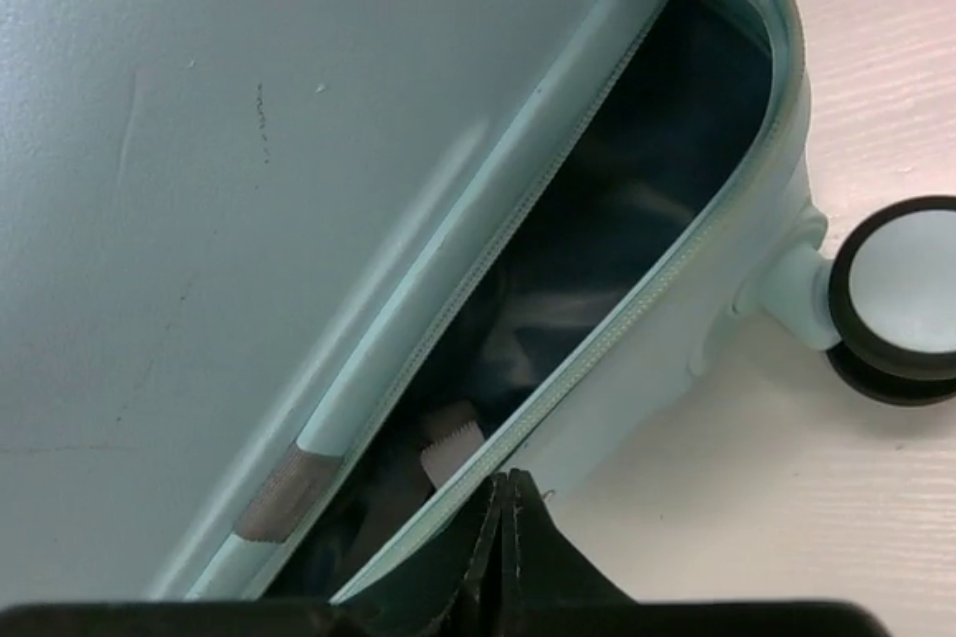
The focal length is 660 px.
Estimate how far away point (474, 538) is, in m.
0.102
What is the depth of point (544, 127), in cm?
15.7
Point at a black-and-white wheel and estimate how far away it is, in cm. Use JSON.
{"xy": [937, 281], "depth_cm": 18.8}
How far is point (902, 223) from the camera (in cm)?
19.5
